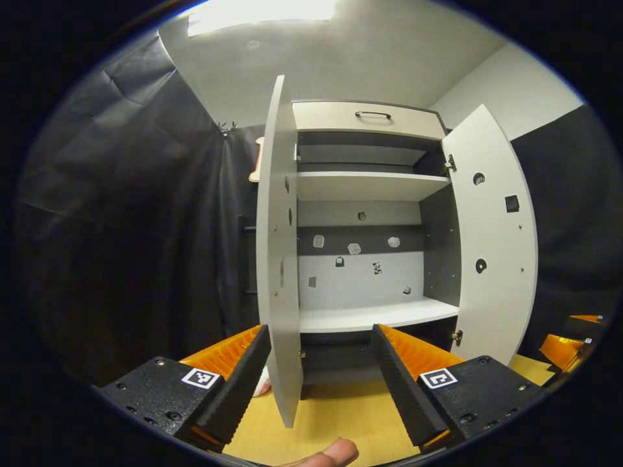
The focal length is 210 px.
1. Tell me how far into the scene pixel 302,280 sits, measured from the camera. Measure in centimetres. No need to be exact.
Close to 76 cm.
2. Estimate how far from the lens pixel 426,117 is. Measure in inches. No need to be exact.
Approximately 20 in.
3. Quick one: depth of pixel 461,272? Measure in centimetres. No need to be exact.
It's about 46 cm away.
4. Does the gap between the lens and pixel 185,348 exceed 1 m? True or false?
False
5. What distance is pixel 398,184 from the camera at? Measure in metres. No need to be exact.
Somewhere near 0.57 m.
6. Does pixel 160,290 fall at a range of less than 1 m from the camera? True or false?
True
